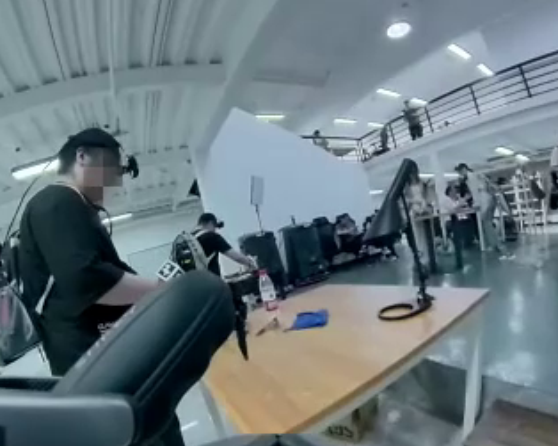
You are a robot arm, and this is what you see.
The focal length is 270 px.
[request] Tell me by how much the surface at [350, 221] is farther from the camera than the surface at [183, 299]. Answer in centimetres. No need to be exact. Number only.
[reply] 561
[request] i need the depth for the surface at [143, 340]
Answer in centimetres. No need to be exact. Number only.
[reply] 12
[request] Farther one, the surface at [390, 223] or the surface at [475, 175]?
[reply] surface at [475, 175]
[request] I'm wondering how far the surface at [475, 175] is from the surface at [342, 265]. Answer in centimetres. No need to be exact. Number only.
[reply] 295
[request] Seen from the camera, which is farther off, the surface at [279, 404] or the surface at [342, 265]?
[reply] surface at [342, 265]
